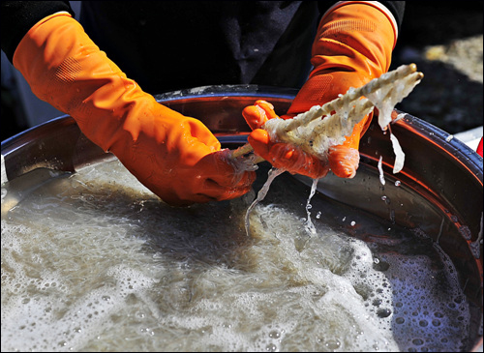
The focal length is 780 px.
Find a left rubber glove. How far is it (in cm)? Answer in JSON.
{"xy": [126, 117], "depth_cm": 83.0}
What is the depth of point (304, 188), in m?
0.933
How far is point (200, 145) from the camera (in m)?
0.831
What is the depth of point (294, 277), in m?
0.806
